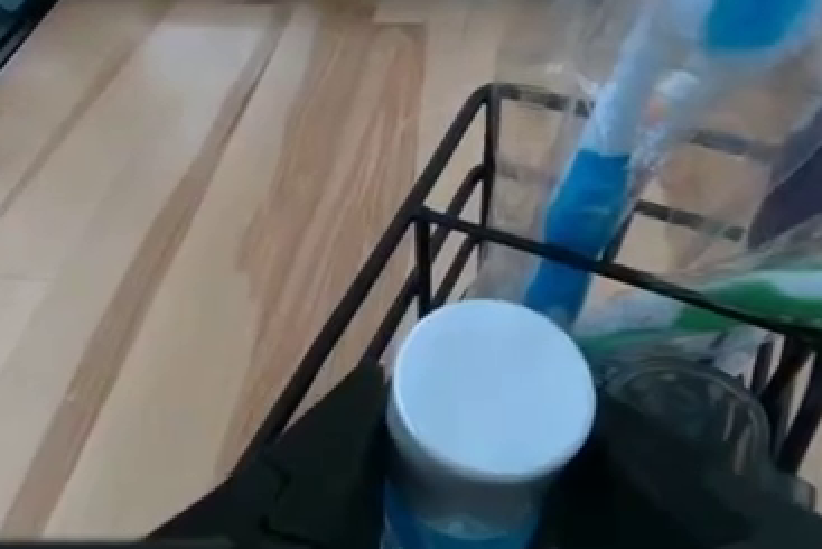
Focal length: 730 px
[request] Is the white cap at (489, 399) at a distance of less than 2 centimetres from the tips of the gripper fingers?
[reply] nope
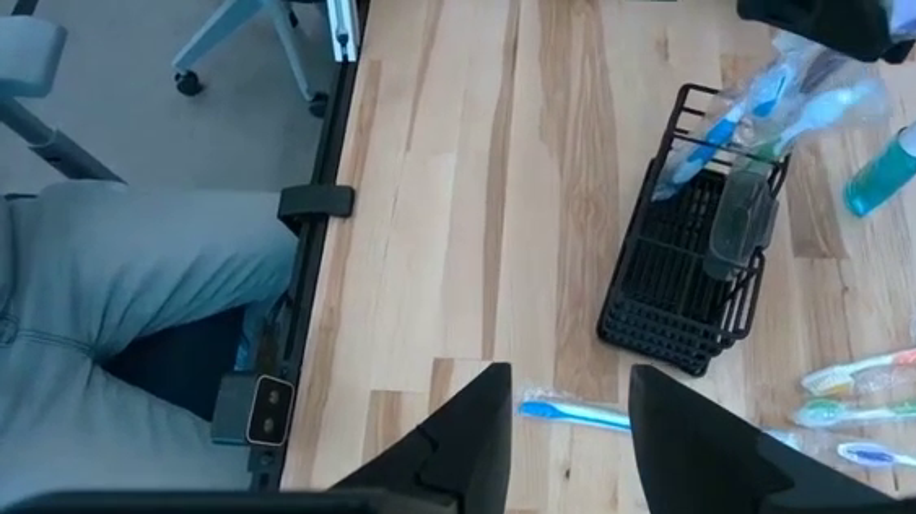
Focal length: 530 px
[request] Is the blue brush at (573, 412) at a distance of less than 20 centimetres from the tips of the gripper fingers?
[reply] nope
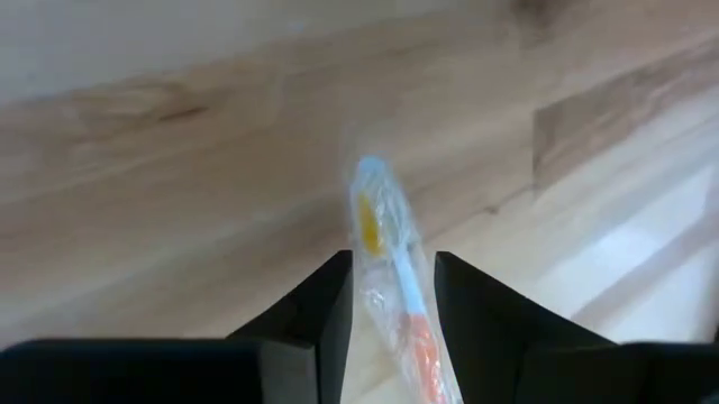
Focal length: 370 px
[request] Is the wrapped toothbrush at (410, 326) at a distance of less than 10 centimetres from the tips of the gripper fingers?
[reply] yep
